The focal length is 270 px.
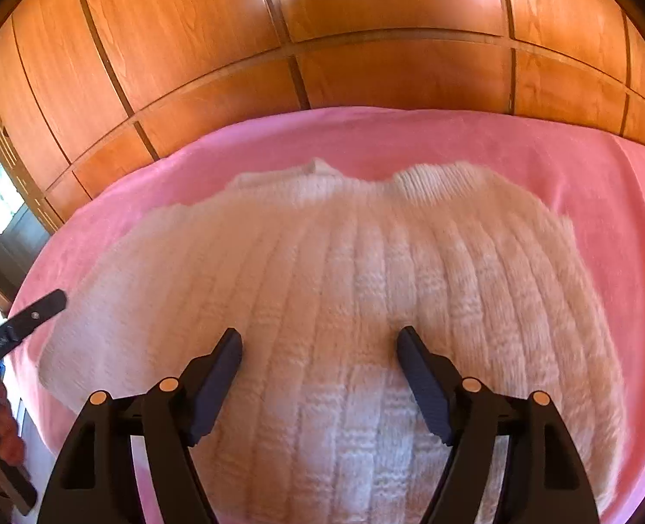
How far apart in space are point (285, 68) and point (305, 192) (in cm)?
33.1

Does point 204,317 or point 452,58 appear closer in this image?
point 204,317

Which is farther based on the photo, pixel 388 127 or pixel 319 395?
pixel 388 127

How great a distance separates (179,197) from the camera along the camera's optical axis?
33.2cm

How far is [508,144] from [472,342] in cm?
28.7

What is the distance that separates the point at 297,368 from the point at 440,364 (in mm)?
63

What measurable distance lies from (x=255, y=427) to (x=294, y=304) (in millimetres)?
66

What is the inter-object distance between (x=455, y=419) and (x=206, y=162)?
45.7 centimetres

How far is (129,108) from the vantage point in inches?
16.06

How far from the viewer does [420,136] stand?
0.947 feet

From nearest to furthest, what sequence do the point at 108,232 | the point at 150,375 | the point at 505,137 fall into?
the point at 150,375
the point at 505,137
the point at 108,232

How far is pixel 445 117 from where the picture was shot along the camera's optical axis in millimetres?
319

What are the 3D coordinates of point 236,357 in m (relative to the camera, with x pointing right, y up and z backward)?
(-0.038, -0.042, -0.108)

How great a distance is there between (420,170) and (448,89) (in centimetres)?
32.1

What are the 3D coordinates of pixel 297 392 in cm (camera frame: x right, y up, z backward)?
(-1.1, -5.7, -10.7)

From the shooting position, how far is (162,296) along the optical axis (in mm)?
163

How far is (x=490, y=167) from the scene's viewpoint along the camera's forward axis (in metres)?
0.226

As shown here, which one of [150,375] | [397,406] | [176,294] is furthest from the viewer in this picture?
[176,294]

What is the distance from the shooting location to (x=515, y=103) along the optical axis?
33.7cm

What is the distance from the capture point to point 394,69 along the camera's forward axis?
0.350m

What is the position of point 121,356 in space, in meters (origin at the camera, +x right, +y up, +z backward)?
(-0.138, -0.065, -0.135)

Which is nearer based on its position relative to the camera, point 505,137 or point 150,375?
point 150,375

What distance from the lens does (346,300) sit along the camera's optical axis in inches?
5.25
